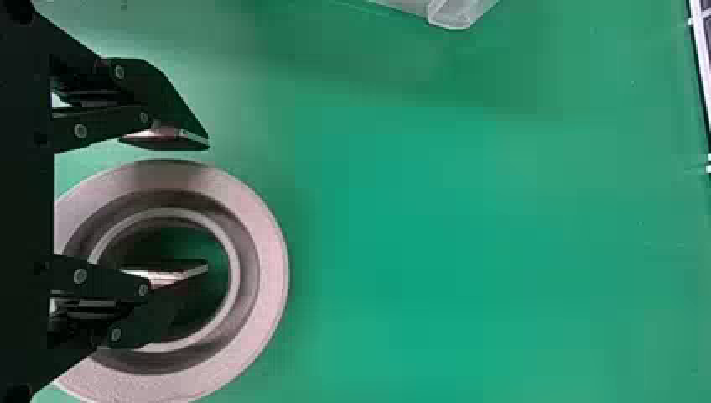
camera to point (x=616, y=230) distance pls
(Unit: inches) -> about 12.6 inches
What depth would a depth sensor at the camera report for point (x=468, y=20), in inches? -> about 10.5 inches
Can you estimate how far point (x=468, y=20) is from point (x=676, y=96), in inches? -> about 11.3 inches
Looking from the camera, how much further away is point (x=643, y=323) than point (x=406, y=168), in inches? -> about 2.3 inches
